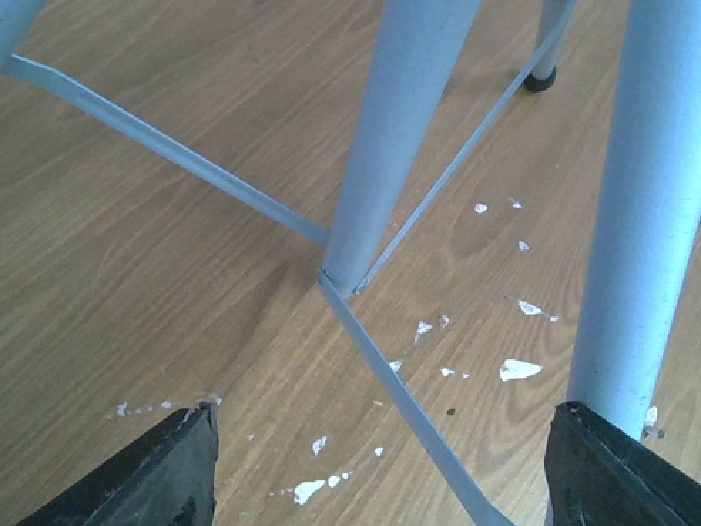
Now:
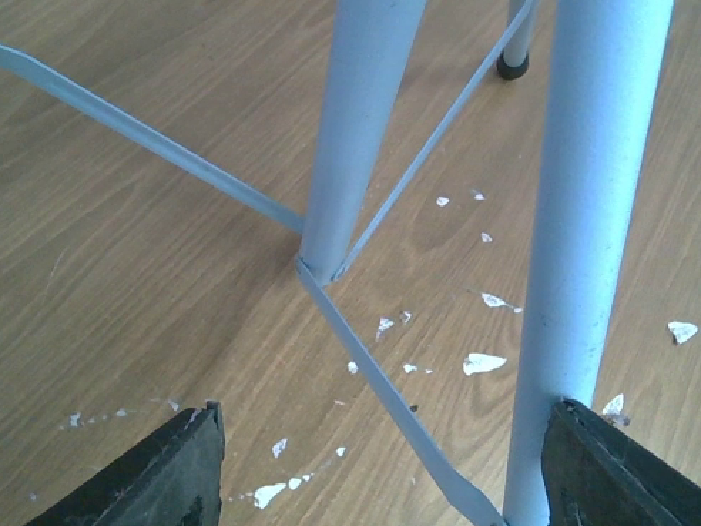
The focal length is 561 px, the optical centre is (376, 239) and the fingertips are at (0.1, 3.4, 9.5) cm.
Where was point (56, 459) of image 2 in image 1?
[103, 447]
